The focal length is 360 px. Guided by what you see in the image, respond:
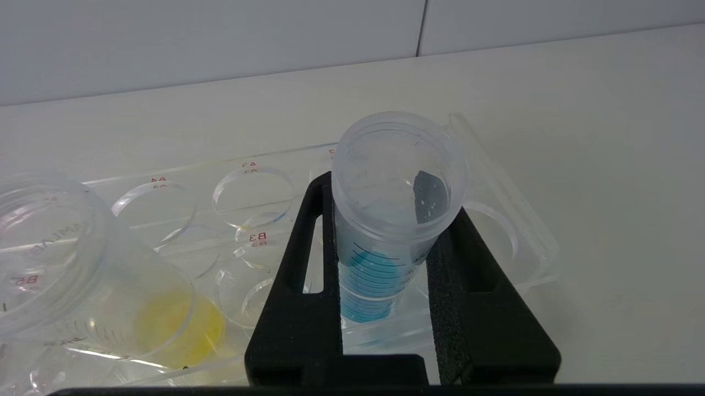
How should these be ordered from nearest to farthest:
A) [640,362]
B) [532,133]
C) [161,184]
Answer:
1. [640,362]
2. [161,184]
3. [532,133]

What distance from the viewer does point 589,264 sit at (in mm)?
205

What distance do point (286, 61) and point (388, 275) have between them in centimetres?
26.5

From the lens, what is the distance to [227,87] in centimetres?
30.6

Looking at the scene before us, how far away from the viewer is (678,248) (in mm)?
214

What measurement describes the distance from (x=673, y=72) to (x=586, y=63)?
8.2cm

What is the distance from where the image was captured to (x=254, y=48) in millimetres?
303

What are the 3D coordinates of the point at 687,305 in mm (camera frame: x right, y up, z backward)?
(183, -60, -191)

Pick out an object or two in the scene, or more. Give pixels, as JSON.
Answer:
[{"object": "clear plastic rack", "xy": [496, 181]}]

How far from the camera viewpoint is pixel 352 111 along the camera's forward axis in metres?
0.290

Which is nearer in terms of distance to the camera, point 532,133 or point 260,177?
point 260,177

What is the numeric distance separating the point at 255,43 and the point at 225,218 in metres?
0.165

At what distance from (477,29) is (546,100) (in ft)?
0.324

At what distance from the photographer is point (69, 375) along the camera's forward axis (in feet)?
0.508

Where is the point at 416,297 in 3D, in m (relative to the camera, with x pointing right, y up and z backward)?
(0.035, -0.054, -0.187)

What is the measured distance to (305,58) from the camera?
322mm

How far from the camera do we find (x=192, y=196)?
0.756 feet
